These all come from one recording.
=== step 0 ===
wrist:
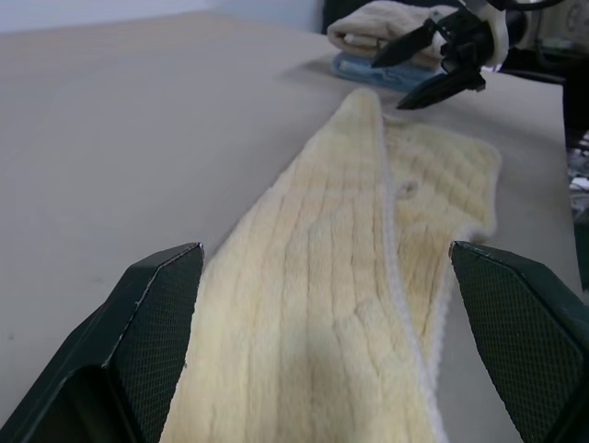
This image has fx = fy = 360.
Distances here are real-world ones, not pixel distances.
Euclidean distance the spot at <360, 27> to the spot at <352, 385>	0.471 m.
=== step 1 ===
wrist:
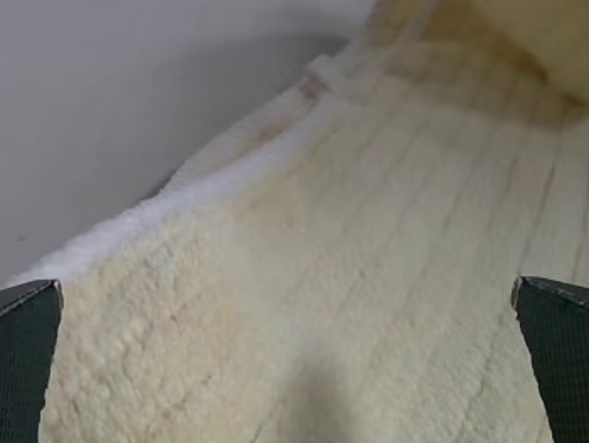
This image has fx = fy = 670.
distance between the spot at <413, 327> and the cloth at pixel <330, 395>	0.036 m.
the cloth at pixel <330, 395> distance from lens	0.131 m.
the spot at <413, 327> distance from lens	0.158 m.
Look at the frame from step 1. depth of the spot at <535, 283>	0.104 m.
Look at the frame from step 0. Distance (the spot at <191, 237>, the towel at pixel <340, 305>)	0.101 m.
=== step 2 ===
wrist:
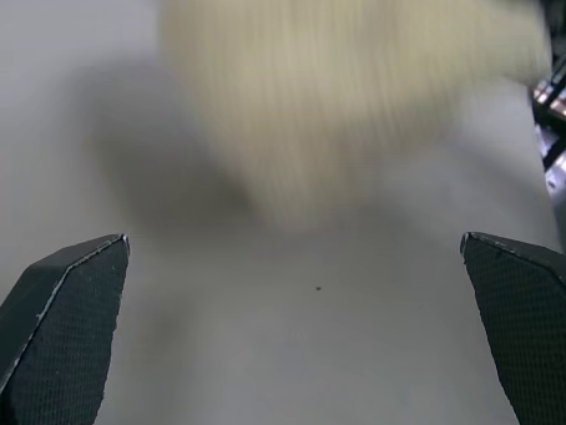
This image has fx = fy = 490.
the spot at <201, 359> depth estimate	0.153 m.
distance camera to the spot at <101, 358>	0.084 m.
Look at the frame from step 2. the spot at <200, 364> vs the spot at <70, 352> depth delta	0.081 m.
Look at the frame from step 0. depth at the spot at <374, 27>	0.473 m.
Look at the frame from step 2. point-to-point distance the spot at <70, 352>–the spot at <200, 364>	0.085 m.
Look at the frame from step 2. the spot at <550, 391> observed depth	0.076 m.
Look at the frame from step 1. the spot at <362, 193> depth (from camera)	0.202 m.
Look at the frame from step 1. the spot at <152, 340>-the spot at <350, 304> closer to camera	The spot at <152, 340>.
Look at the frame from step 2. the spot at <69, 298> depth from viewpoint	0.071 m.
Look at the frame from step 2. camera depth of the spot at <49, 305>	0.065 m.
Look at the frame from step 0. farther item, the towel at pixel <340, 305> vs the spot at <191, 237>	The spot at <191, 237>.
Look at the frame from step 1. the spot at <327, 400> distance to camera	0.129 m.
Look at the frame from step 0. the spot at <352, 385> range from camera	0.145 m.
